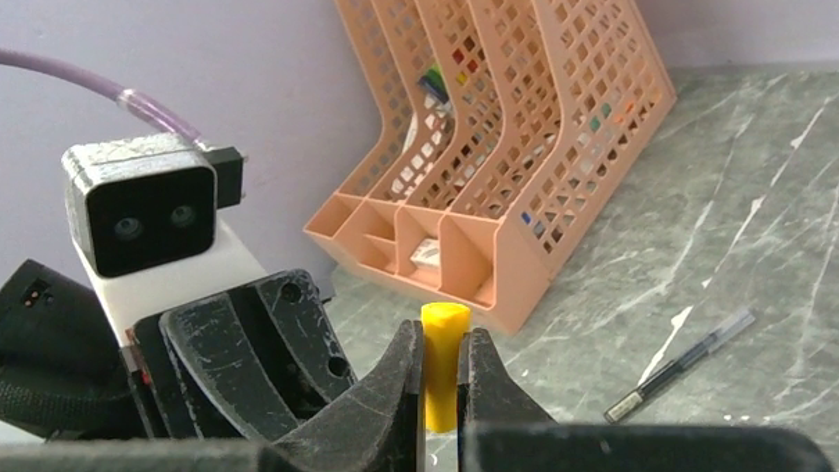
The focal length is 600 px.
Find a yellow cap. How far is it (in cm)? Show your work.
Location: (441, 314)
Edges: (445, 303), (445, 432)
Apparent size = 432 − 303 = 129 px
True size ≈ 3.2 cm
Depth = focal length × true size / apparent size = 600 × 3.2 / 129 = 14.9 cm
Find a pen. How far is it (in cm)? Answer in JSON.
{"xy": [735, 324], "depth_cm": 43.3}
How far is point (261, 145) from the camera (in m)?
0.760
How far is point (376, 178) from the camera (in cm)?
79.4
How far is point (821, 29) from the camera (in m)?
0.558
